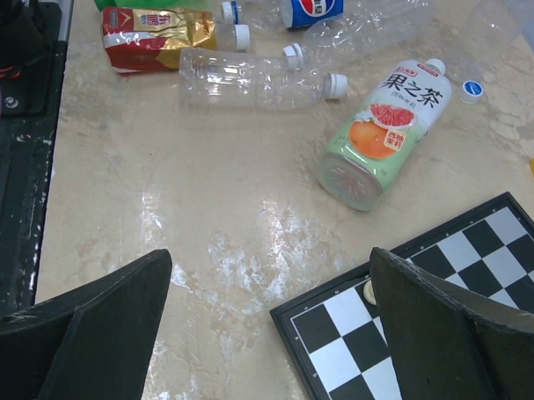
Question: Suppose the bottle located at (x=362, y=161) stays put and the white cap located at (x=241, y=29) gets nudged away from it. Seen from the camera, does the white cap located at (x=241, y=29) slide left or right?
Answer: left

Question: Which side of the white cap located at (x=241, y=29), left or right, should a spoon go if it must sit between the white cap located at (x=241, y=29) and the bottle located at (x=362, y=161) in the picture?
Answer: right

Question: Reading the photo as a north-up map, which of the bottle located at (x=362, y=161) or the white cap located at (x=241, y=29) would you reach first when walking in from its southern edge?
Answer: the bottle

Question: Zoomed in at the top of this image and scrolling down, which of the white cap located at (x=241, y=29) or the bottle located at (x=362, y=161) comes into view first?
Answer: the white cap

